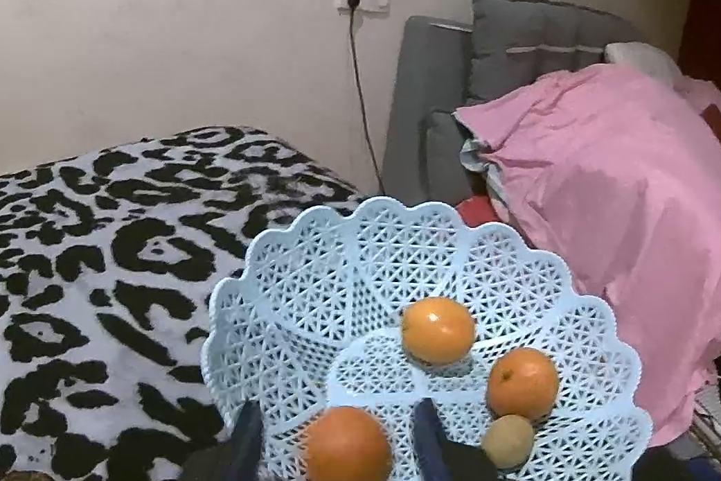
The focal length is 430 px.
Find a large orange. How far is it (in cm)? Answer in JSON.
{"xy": [348, 461], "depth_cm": 14.1}
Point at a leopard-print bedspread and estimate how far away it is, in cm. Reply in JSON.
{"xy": [66, 260], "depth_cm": 25.8}
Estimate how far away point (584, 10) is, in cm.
114.1
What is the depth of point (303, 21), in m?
0.990
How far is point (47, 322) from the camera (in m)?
0.213
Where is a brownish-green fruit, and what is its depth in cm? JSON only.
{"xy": [509, 441], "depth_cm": 18.5}
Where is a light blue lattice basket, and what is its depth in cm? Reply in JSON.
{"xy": [481, 260], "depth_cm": 26.4}
